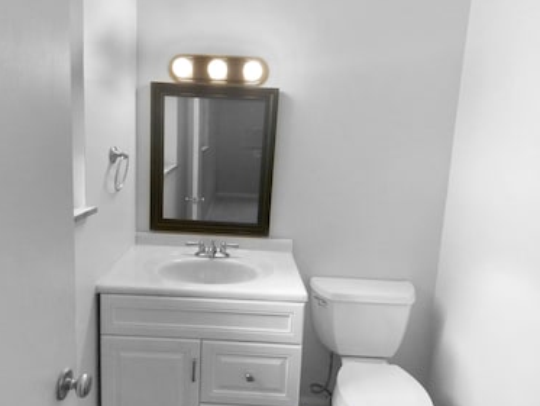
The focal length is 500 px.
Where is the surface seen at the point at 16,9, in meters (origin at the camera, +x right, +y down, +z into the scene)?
(-0.36, -0.27, 0.71)

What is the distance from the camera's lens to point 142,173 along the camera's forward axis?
2.37 meters

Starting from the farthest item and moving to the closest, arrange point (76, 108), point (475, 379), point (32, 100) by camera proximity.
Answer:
point (475, 379)
point (76, 108)
point (32, 100)

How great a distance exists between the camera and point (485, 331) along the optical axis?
1.98 meters

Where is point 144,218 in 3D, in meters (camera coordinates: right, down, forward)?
(-0.61, 0.08, 2.39)

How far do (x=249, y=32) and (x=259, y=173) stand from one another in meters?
0.63

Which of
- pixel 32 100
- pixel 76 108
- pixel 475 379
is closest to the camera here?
pixel 32 100

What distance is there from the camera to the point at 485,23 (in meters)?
2.16

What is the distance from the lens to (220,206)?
2.40 metres

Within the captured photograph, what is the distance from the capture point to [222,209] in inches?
94.5

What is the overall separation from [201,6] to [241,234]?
104 centimetres

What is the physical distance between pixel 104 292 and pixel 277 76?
1.24 m

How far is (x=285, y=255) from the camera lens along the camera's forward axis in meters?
2.37

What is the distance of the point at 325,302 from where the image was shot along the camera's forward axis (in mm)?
2192

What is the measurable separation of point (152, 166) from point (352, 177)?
95 cm

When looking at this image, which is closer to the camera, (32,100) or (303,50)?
(32,100)

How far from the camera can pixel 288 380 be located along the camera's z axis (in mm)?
1849

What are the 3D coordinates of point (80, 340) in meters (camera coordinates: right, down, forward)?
(-0.64, 0.46, 1.61)

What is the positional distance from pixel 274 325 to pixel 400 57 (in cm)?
135

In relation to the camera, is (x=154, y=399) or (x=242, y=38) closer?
(x=154, y=399)

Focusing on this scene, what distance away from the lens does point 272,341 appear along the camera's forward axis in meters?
1.83

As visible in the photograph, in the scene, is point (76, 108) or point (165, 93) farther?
point (165, 93)

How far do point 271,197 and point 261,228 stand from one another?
0.50 feet
